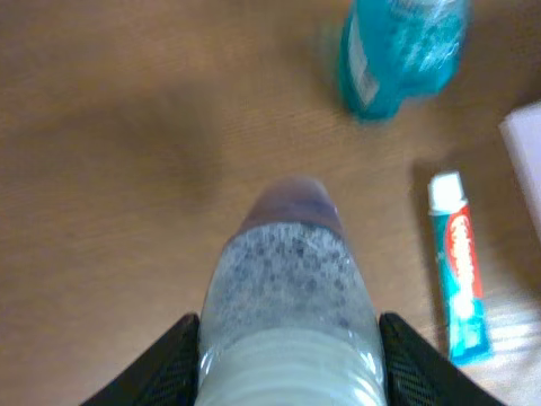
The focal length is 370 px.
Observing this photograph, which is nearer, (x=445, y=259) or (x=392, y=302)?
(x=445, y=259)

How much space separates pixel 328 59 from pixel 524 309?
23.8 centimetres

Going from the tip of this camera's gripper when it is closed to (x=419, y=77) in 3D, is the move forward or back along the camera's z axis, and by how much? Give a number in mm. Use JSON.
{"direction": "forward", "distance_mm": 43}

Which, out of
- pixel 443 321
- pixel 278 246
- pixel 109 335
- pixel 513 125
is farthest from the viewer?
pixel 109 335

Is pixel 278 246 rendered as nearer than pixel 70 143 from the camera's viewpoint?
Yes

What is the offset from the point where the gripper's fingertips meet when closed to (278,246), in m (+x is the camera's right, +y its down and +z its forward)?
(-0.003, -0.022, 0.009)

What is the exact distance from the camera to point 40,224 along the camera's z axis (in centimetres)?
29.8

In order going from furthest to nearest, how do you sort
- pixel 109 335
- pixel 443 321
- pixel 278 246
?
pixel 109 335
pixel 443 321
pixel 278 246

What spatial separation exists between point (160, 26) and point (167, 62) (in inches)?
1.04

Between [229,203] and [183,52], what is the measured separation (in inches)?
4.59

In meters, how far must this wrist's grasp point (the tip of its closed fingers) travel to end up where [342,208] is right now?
0.185

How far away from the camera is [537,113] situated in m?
0.216

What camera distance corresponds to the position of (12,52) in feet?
0.946

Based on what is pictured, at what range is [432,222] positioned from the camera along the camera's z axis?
0.868 ft

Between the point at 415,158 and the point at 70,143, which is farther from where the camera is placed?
the point at 70,143

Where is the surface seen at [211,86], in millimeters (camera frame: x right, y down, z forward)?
(-43, -86, 274)

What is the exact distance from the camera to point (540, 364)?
0.869 ft

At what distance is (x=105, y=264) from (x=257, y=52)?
20.0cm

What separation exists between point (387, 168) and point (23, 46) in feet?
0.947

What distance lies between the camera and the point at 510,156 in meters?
0.254

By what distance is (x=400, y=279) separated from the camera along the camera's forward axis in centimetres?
27.1

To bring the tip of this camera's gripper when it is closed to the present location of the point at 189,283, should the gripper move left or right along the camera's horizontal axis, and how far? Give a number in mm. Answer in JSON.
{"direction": "left", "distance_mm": 68}

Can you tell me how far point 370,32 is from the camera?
0.139 m

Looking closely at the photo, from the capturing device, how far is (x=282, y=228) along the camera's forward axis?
10.9cm

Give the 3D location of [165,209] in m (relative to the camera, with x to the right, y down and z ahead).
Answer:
(-0.080, 0.005, 0.286)

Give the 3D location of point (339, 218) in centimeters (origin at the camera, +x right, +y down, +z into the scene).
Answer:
(5.2, 1.1, 27.1)

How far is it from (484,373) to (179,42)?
34.1 centimetres
